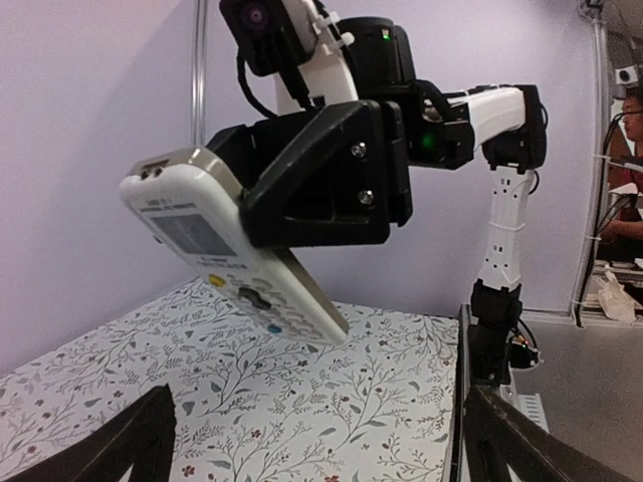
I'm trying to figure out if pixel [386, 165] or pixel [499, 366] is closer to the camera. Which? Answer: pixel [386, 165]
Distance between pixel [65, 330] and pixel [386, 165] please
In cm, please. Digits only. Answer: 73.1
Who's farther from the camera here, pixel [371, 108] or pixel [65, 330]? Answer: pixel [65, 330]
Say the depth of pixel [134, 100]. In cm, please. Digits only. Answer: 68.9
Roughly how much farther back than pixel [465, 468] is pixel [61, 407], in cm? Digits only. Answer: 5.7
